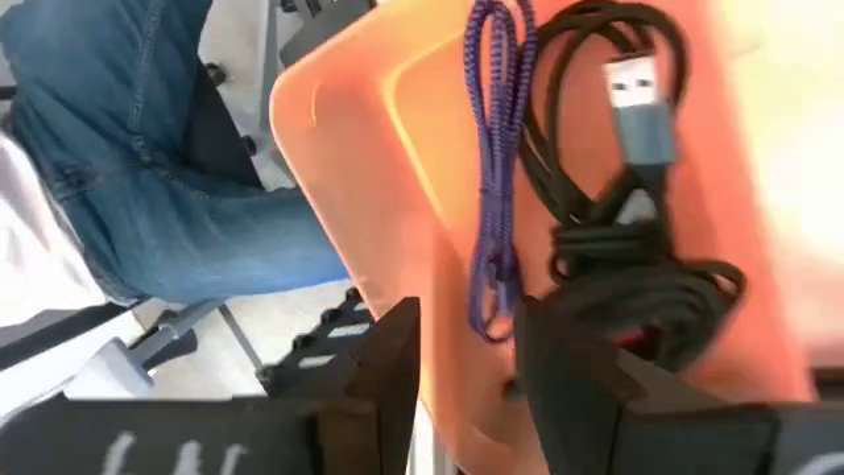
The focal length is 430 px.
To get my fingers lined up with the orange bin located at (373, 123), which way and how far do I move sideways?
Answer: 3.3 centimetres to the left
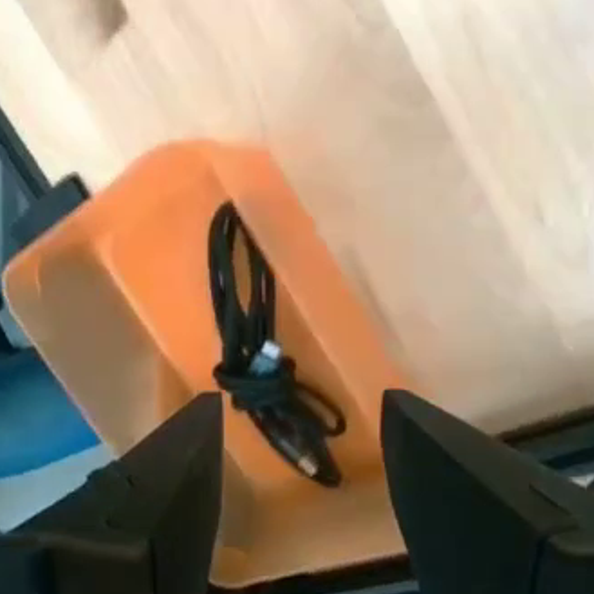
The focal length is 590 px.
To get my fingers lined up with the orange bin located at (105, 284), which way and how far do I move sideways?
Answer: 8.4 centimetres to the left
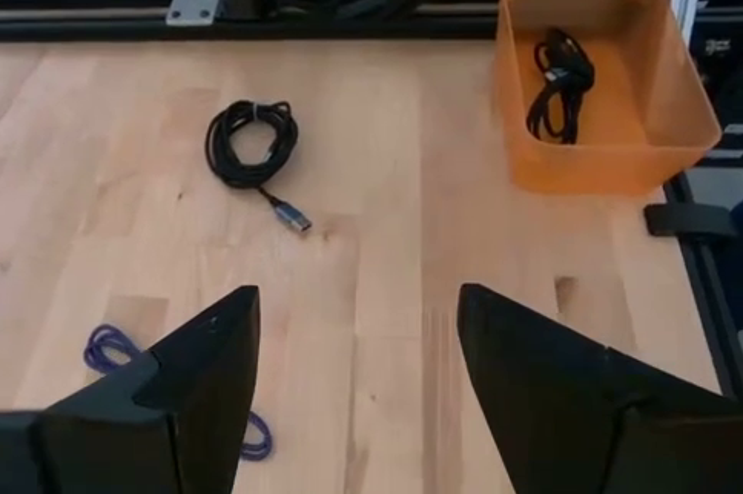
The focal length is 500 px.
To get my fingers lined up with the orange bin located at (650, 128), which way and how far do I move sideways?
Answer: 26.4 centimetres to the right
